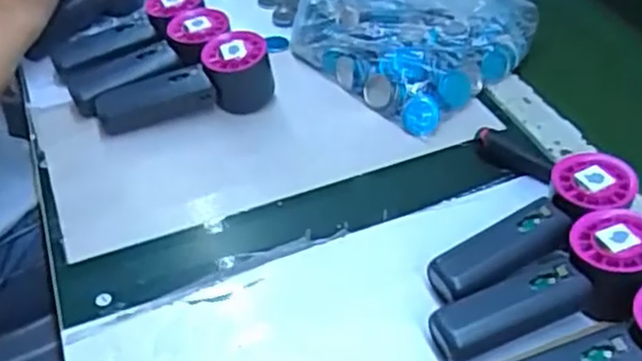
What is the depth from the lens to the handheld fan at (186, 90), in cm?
62.5
